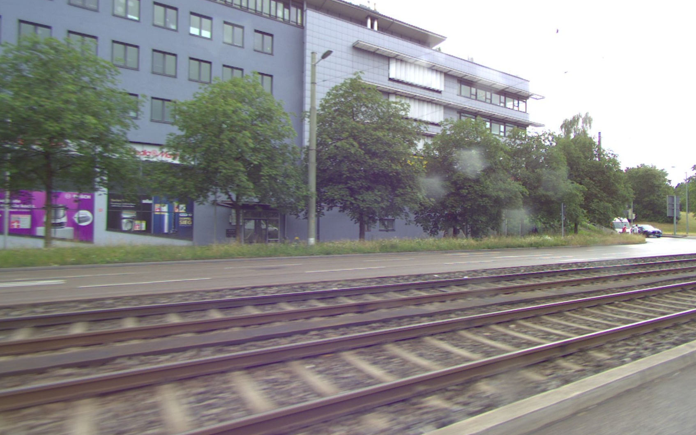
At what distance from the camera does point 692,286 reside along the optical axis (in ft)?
32.9

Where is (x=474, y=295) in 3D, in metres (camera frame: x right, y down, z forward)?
(2.66, 1.58, 8.44)

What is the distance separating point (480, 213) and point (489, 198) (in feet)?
3.96

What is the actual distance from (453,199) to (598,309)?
22.0m

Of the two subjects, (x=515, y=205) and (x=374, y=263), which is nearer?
(x=374, y=263)

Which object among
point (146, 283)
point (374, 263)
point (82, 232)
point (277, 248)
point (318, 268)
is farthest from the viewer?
point (82, 232)

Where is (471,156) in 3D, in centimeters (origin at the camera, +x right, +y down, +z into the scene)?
(898, -428, 2927)

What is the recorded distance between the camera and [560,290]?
8529 millimetres

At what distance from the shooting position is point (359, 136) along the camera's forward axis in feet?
81.7

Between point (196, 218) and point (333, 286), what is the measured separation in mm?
26609

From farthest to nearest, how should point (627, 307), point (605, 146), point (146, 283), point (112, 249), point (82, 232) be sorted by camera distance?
1. point (605, 146)
2. point (82, 232)
3. point (112, 249)
4. point (146, 283)
5. point (627, 307)

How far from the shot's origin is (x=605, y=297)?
27.0 ft

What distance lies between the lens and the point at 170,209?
1257 inches

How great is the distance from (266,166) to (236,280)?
38.4 ft

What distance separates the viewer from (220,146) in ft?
71.7

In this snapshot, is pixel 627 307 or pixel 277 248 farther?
pixel 277 248

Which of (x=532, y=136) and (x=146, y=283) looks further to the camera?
(x=532, y=136)

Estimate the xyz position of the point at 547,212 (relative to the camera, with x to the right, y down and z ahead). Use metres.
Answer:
(17.57, -0.45, 35.08)

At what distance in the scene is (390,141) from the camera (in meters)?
26.5

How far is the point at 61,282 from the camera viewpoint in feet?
32.8

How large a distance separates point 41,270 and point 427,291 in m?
11.9

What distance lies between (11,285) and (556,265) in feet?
50.9

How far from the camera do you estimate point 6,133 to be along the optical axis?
1733 centimetres
